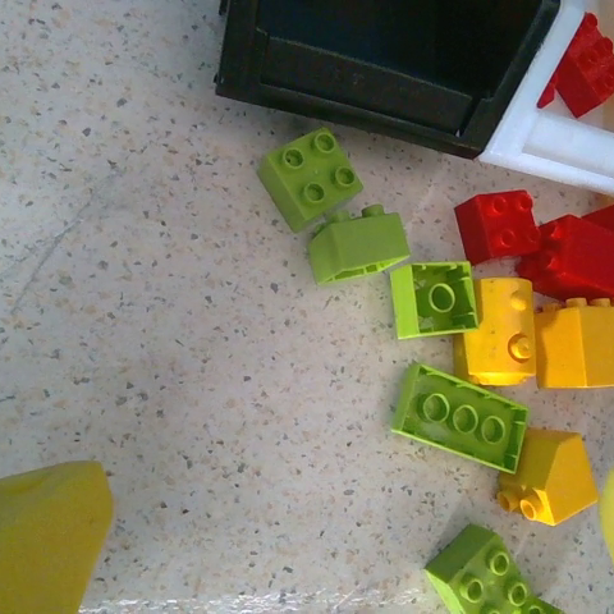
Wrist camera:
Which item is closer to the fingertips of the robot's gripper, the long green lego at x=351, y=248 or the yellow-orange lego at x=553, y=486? the long green lego
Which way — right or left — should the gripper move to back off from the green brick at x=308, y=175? right
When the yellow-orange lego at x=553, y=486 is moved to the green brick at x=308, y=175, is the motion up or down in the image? up
